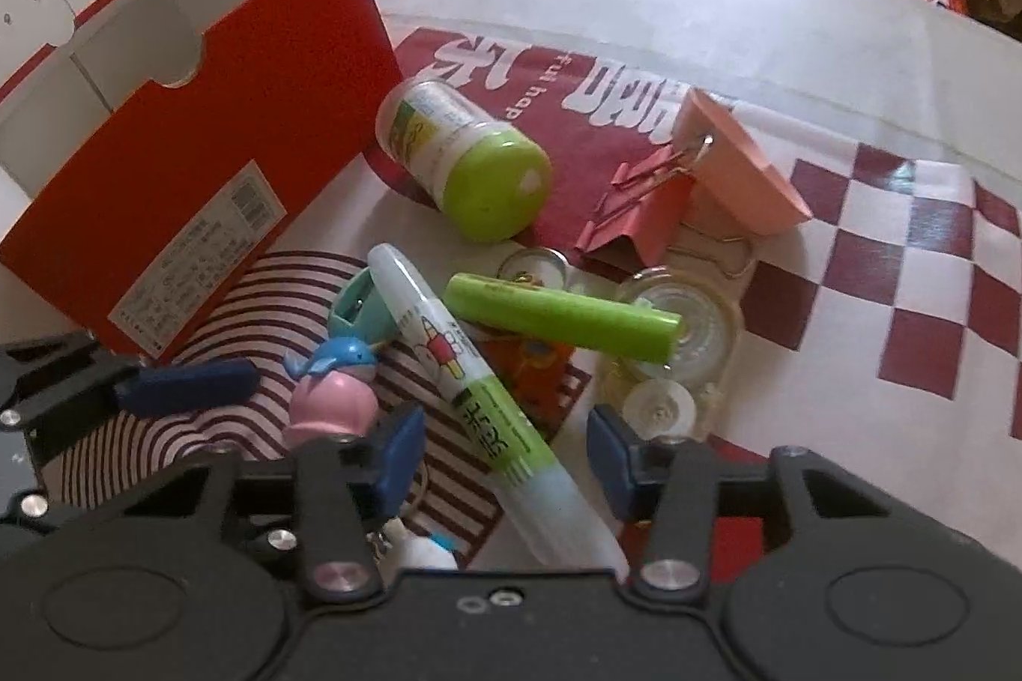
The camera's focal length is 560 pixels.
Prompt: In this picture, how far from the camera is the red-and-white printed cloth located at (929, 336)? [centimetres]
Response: It's about 16.7cm away.

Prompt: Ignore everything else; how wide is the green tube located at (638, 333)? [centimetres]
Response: I'd estimate 1.7cm.

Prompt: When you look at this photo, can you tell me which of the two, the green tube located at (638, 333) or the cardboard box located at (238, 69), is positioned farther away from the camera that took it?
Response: The cardboard box is deeper.

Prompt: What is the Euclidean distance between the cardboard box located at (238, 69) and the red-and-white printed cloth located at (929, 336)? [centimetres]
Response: Roughly 30.0cm in a straight line.

